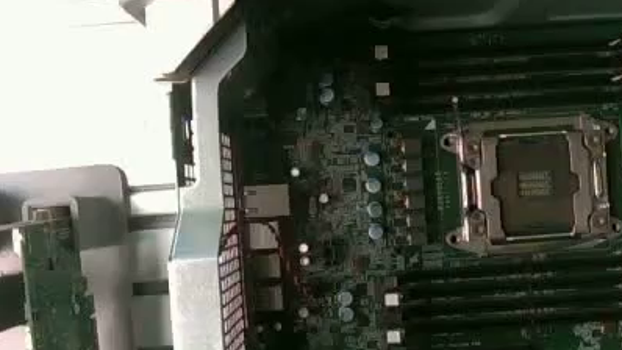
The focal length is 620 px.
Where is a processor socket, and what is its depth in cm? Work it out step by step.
Location: (533, 183)
Edges: (461, 190), (607, 178)
Apparent span = sqrt((607 - 461)^2 + (190 - 178)^2) = 146 px
Real span: about 8.5 cm
Depth = focal length * real span / apparent span = 620 * 8.5 / 146 = 36.1 cm
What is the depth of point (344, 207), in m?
0.354
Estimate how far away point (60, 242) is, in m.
0.316
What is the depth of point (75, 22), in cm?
37.2
